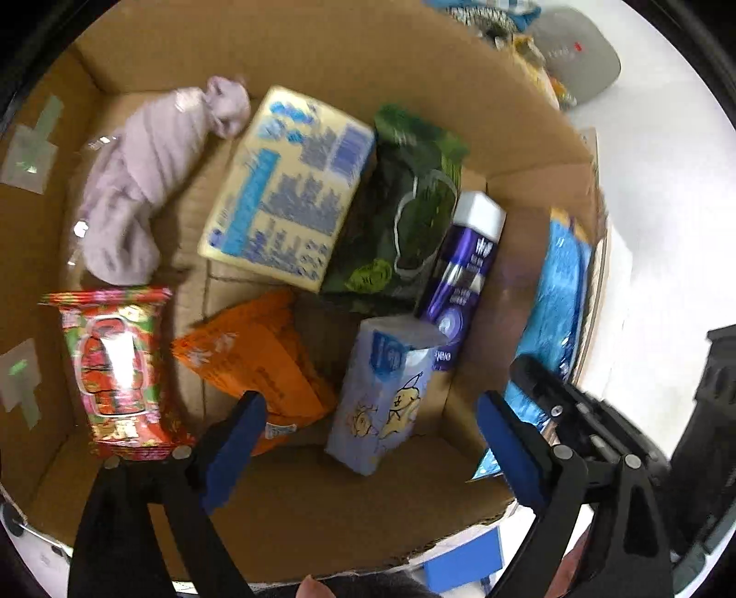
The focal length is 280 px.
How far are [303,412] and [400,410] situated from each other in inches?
2.59

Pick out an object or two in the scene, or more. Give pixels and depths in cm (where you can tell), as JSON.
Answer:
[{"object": "red wipes pack", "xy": [120, 368]}, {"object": "lilac cloth", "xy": [138, 184]}, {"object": "purple pack", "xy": [465, 267], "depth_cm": 19.5}, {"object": "dark green wipes pack", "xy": [405, 207], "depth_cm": 13.4}, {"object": "pale blue tissue pack", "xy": [387, 391], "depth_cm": 16.1}, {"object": "yellow-and-blue tissue pack", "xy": [285, 184], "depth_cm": 11.5}]

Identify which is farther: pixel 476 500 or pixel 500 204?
pixel 500 204

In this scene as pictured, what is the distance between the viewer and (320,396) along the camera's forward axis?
15.0 centimetres

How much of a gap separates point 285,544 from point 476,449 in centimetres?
16.5

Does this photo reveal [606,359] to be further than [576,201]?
Yes

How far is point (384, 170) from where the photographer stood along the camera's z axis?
0.14 metres

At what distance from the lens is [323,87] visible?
0.12 m

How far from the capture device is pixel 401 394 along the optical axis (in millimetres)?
169

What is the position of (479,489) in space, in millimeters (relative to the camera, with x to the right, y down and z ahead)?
(78, 126, 163)

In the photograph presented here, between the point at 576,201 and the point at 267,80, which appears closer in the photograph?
the point at 267,80

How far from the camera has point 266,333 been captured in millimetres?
138

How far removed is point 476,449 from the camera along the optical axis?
202 mm

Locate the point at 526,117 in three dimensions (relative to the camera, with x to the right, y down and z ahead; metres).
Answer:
(0.090, -0.114, 0.116)

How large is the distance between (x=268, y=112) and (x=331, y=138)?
3.5 centimetres

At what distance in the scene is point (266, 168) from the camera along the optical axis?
11.0 cm

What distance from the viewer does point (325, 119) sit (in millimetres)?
114

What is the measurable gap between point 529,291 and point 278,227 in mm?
168
